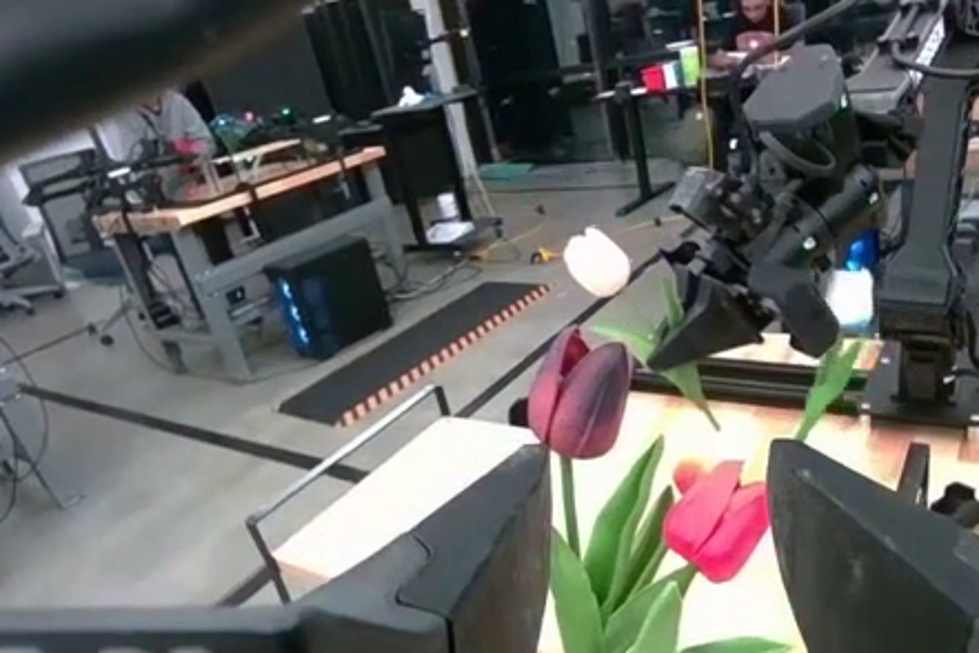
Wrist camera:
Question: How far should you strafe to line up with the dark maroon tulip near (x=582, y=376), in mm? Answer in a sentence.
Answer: The left-right offset of the dark maroon tulip near (x=582, y=376) with respect to the end effector is 16 mm left.

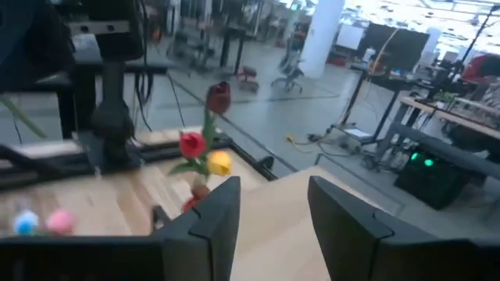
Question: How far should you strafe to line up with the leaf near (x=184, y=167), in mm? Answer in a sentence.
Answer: The left-right offset of the leaf near (x=184, y=167) with respect to the end effector is 110 mm left.

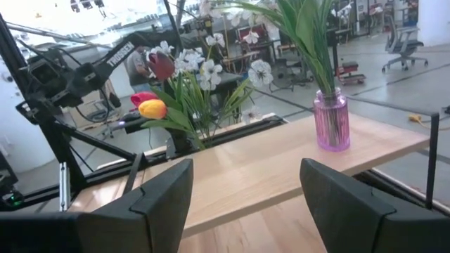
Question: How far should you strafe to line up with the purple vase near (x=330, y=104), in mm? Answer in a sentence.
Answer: The left-right offset of the purple vase near (x=330, y=104) with respect to the end effector is 133 mm right.

